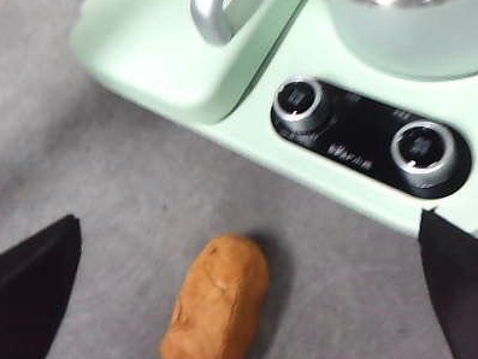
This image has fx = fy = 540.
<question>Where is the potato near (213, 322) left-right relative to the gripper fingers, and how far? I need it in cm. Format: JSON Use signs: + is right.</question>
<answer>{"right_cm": -2.2}</answer>
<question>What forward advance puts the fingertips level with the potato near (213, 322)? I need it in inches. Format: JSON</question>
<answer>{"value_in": 6.2}</answer>
